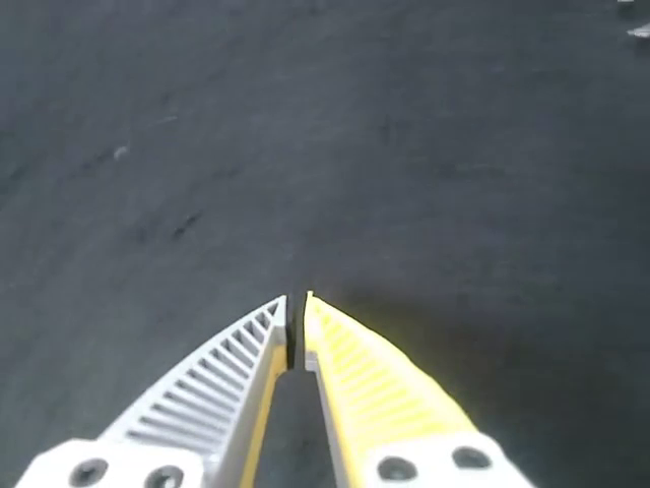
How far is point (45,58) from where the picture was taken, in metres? I'd estimate 0.168 metres.
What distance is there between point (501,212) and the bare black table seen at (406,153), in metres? 0.033 metres or so.
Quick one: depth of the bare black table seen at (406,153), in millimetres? The bare black table seen at (406,153) sits about 144 millimetres away.
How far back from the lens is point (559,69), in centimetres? Roughly 14.1 centimetres from the viewpoint.
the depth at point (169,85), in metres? 0.159 metres, roughly.
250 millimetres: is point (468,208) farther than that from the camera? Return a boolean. false
